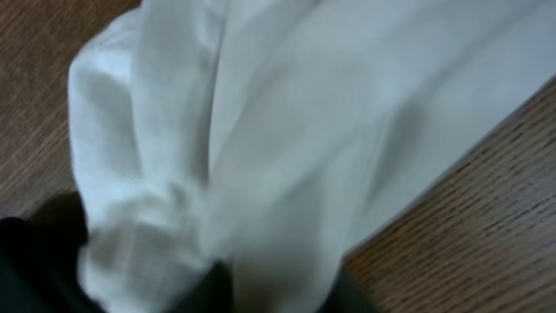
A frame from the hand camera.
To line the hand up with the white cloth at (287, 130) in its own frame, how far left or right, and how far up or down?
right by 0.4 cm, then up by 4.0 cm
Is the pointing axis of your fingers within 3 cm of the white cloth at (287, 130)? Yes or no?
no
